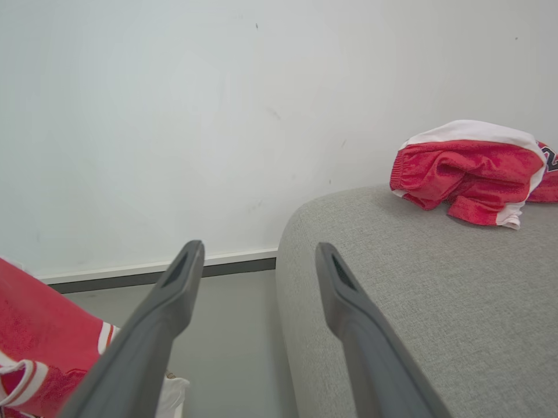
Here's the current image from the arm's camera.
Between the sofa seen at (473, 290) and the point at (396, 166), the one that lies farther from the camera is the point at (396, 166).
Between the point at (326, 155) and the point at (162, 296), the one that lies farther from the camera is the point at (326, 155).
From where the picture was taken, the point at (228, 157) is about sixty-seven centimetres away.
